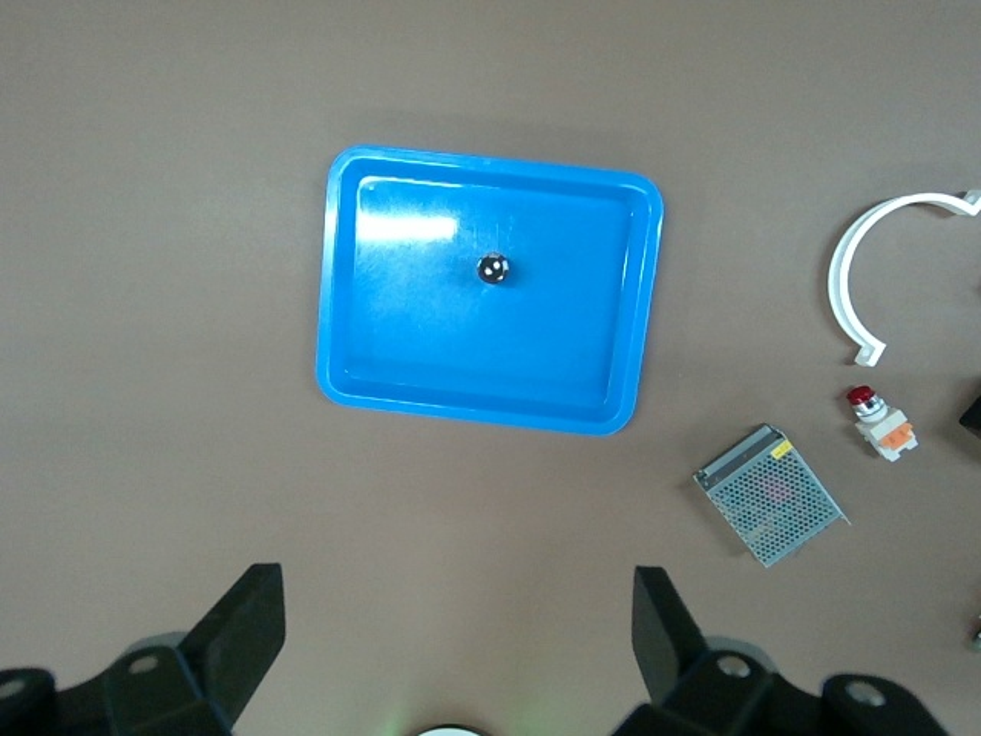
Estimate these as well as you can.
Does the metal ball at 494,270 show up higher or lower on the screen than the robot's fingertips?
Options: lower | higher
higher
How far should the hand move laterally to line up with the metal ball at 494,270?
right: 0.3 inches
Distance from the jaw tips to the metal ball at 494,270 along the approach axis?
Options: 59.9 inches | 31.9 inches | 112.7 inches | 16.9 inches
16.9 inches
